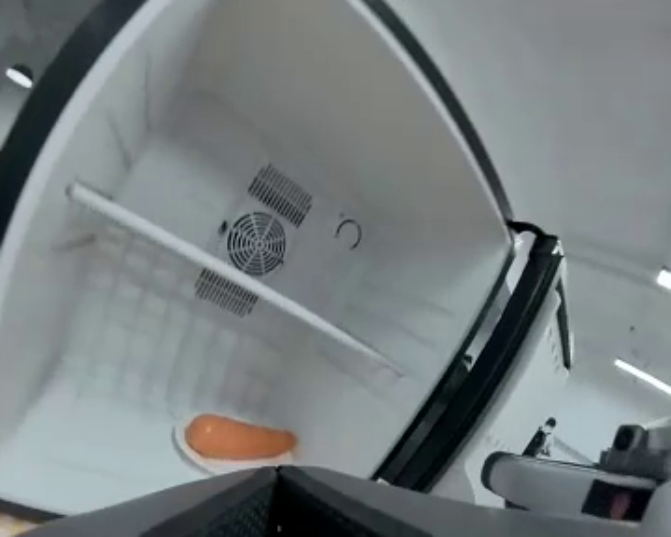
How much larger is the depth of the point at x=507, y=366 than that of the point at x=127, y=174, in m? 0.034
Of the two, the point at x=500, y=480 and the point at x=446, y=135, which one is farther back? point at x=446, y=135
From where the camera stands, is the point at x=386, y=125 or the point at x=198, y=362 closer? point at x=386, y=125
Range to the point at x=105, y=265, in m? 0.239
